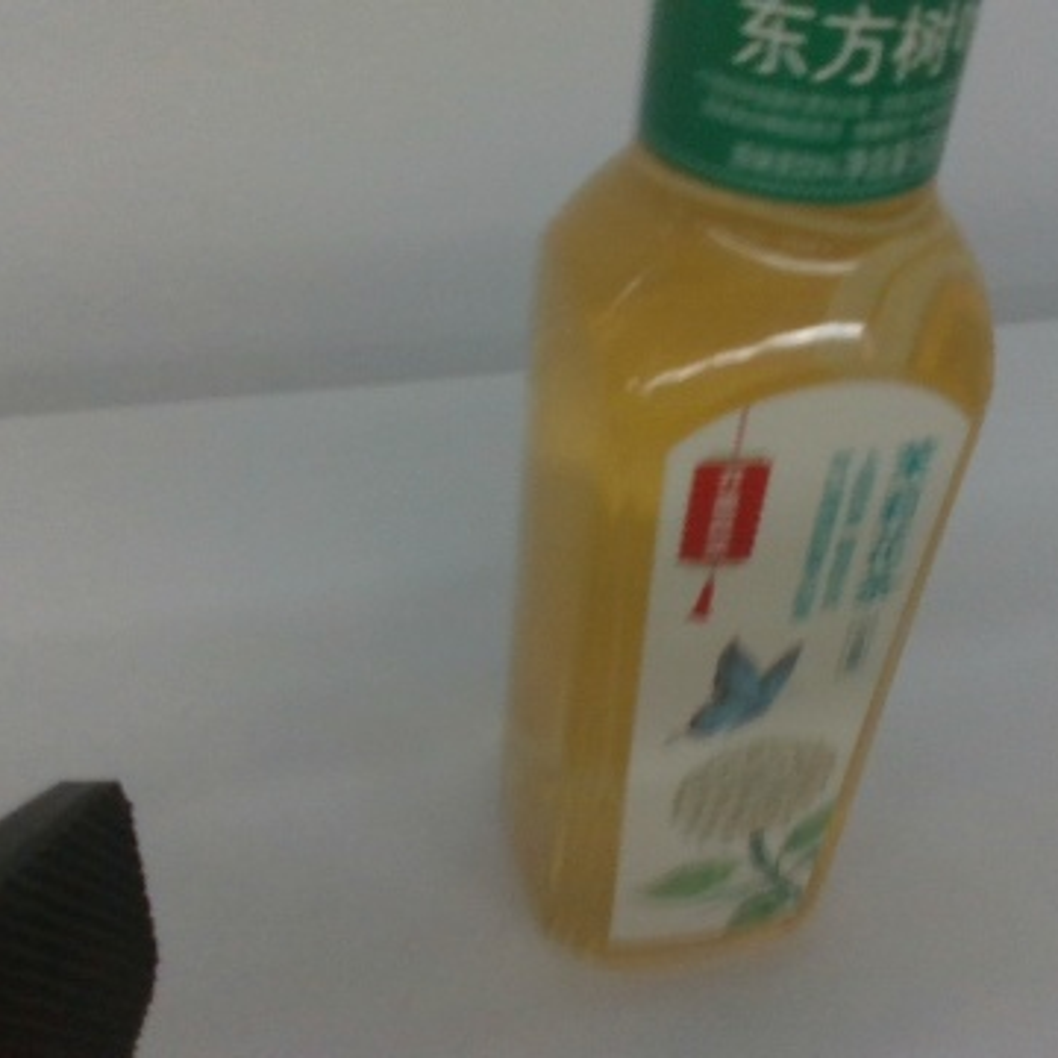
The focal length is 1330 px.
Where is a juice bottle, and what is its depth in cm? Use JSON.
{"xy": [756, 559], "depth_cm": 18.4}
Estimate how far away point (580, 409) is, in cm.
18.2
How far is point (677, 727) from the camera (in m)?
0.21
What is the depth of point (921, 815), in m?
0.28
